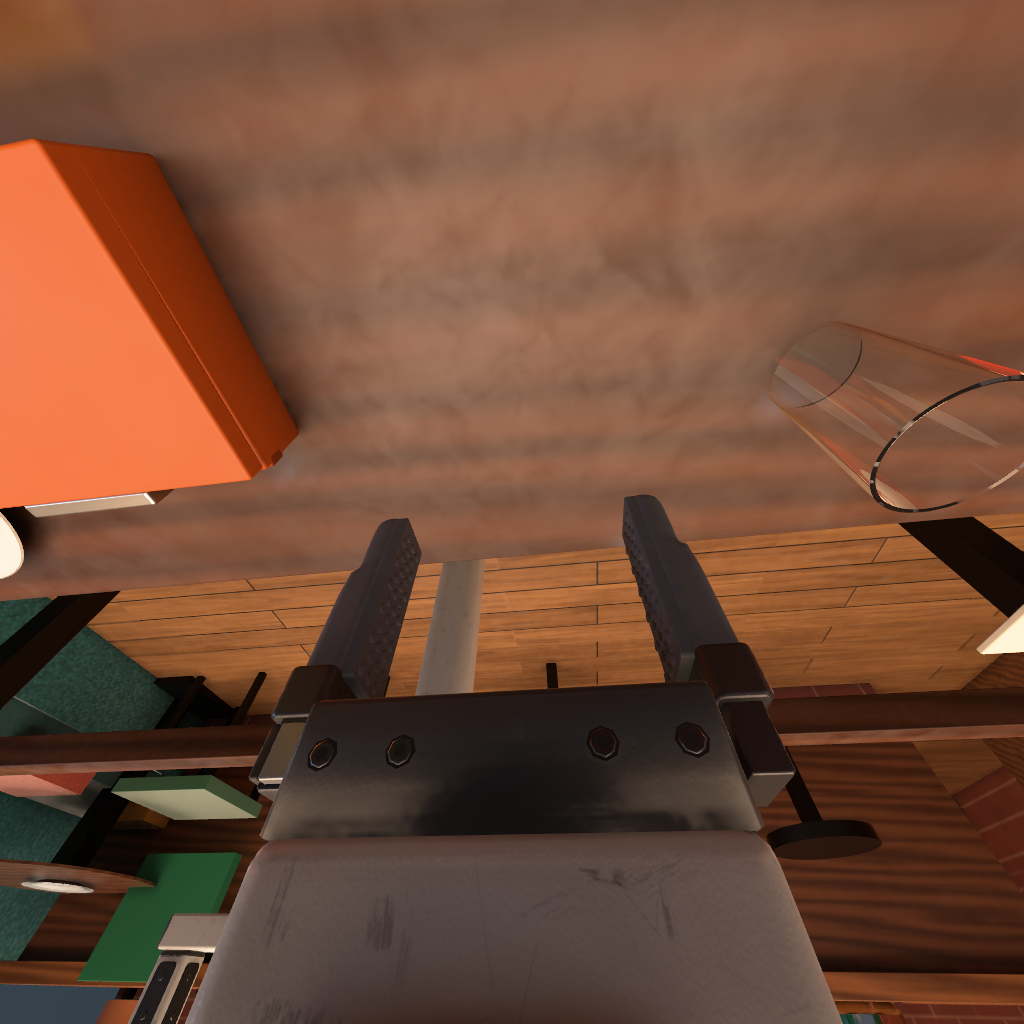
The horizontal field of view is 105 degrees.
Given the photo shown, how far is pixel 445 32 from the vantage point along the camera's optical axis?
152 mm

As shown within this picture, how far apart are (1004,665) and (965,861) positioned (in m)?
0.88

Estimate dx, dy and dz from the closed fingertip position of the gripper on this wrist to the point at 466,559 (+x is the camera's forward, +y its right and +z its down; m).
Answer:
(0.203, -0.040, 0.036)

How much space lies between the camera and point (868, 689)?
194.6 centimetres

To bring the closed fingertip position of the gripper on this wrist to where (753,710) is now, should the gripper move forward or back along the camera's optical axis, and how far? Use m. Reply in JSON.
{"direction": "back", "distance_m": 0.061}

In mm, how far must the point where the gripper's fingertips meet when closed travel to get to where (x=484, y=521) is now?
178

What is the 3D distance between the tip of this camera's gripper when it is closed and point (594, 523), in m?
0.19

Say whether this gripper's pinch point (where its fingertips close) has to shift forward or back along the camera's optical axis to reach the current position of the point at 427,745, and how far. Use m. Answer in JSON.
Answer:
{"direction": "back", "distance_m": 0.069}

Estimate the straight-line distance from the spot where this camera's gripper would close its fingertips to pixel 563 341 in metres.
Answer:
0.14

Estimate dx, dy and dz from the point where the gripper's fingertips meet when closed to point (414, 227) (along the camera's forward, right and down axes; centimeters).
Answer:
(6.0, -4.9, -14.3)

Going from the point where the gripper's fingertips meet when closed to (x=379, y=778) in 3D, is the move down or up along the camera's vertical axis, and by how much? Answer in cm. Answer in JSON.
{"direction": "down", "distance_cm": 3.5}

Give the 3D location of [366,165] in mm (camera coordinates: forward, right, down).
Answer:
(177, -66, -156)

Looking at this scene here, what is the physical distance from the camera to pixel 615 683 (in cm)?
200.8

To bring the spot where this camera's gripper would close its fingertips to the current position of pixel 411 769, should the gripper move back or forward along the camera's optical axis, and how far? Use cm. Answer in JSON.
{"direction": "back", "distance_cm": 7.1}

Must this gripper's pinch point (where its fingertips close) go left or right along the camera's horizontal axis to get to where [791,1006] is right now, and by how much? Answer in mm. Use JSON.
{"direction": "right", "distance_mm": 25}

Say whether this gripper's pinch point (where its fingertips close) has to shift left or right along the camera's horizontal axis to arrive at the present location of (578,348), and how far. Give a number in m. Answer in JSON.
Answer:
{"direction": "right", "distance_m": 0.037}

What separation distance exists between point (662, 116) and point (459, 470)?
0.671ft

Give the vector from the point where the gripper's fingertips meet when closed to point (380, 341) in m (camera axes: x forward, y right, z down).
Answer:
(0.094, -0.077, -0.102)

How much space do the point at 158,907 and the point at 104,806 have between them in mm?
503

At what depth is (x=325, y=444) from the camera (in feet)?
0.87
